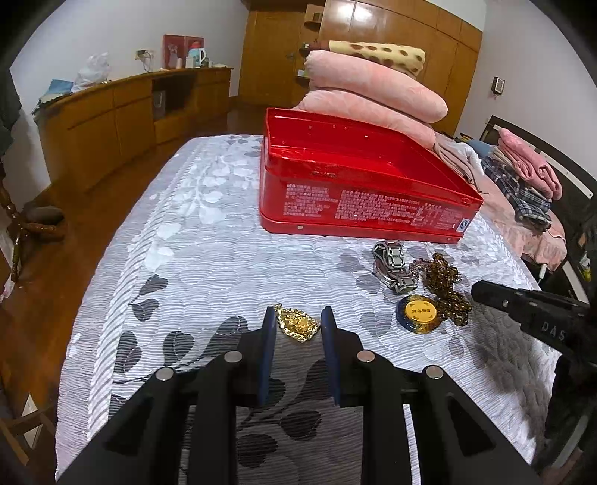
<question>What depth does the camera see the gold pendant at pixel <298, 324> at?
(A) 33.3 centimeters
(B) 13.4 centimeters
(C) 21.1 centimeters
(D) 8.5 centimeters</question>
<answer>B</answer>
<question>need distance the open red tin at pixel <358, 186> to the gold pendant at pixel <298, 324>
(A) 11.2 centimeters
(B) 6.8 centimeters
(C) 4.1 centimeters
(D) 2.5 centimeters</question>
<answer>A</answer>
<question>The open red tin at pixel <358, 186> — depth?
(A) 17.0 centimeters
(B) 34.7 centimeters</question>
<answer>A</answer>
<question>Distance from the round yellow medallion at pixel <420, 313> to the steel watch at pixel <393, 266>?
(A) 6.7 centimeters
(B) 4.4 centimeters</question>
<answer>B</answer>
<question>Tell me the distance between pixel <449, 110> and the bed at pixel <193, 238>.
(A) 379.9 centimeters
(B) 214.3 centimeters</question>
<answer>A</answer>
